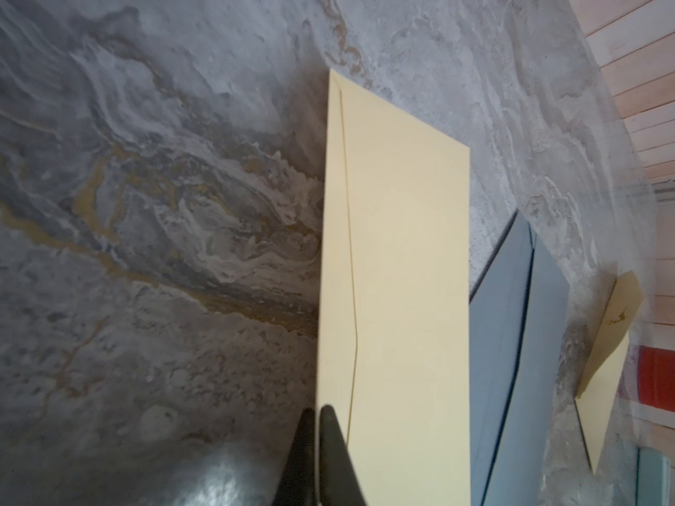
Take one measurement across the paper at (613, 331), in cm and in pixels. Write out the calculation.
True size ≈ 21.1 cm
Endpoints: (584, 438), (630, 271)
Size in the image = √((630 - 584)² + (438 - 271)²) = 173 px
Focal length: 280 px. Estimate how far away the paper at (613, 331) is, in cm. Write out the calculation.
Depth = focal length · true size / size in the image = 280 · 21.1 / 173 = 34.2 cm
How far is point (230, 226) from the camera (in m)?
0.10
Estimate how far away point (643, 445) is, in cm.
47.1
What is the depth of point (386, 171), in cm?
13.7
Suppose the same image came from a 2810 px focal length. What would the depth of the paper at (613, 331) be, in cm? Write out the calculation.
Depth = focal length · true size / size in the image = 2810 · 21.1 / 173 = 342.7 cm
